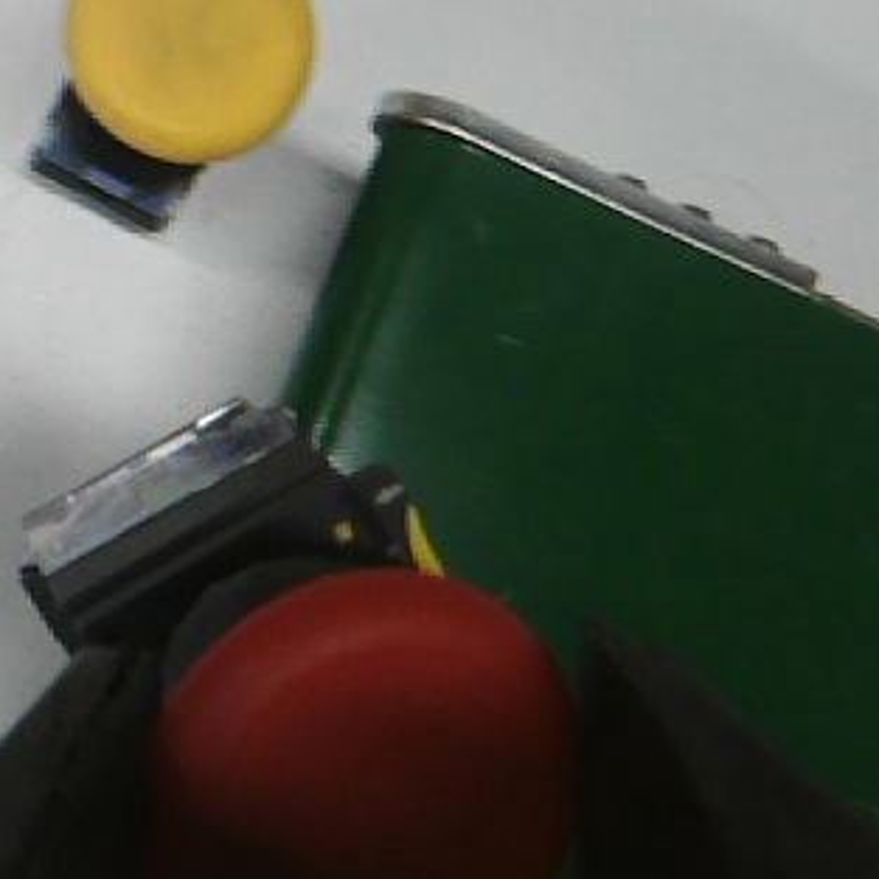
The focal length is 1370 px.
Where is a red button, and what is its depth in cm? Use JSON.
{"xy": [363, 784], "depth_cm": 10.9}
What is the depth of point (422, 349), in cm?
22.2
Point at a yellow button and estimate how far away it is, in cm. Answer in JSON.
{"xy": [192, 32], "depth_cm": 20.6}
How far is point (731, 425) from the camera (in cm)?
23.8
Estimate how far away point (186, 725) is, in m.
0.109
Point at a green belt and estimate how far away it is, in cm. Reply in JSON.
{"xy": [813, 518], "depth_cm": 24.3}
